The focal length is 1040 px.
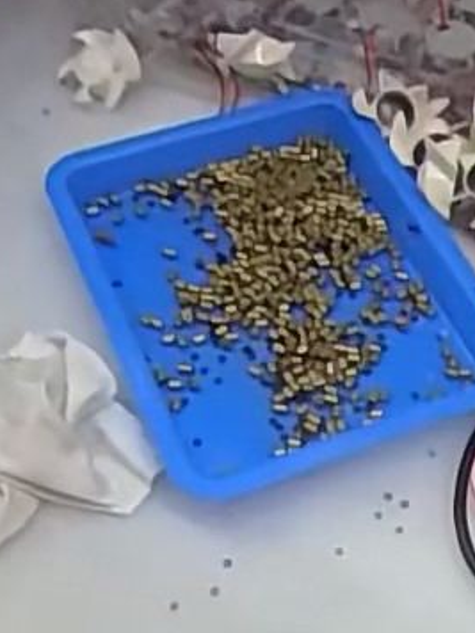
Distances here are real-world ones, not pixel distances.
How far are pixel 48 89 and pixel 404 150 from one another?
212 millimetres

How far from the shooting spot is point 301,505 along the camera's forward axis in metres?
0.45

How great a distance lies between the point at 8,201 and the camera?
0.57m

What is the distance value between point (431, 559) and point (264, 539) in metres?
0.07

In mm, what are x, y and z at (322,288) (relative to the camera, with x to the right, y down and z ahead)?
(43, -14, 523)

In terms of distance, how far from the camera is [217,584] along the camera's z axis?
17.03 inches

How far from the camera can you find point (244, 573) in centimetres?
43.5

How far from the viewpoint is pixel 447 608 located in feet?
1.39

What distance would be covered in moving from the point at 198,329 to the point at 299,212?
9.2 centimetres

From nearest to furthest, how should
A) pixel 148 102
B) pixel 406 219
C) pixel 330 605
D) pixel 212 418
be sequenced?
pixel 330 605, pixel 212 418, pixel 406 219, pixel 148 102

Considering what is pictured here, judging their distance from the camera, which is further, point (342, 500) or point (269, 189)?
point (269, 189)

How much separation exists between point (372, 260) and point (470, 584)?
0.586 ft

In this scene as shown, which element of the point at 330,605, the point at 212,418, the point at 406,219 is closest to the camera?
the point at 330,605

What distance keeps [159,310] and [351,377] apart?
0.335ft

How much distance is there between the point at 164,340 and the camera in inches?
19.87

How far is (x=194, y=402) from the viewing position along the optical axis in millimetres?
489

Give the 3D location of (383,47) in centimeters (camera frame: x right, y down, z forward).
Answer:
(8.3, -15.2, 59.8)

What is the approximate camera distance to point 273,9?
63.3 cm

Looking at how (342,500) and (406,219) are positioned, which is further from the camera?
(406,219)

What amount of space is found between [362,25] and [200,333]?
221mm

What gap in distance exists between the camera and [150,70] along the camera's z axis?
0.63 meters

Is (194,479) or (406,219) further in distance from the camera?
(406,219)

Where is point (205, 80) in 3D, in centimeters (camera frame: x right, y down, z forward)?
(-1.7, -13.6, 61.9)
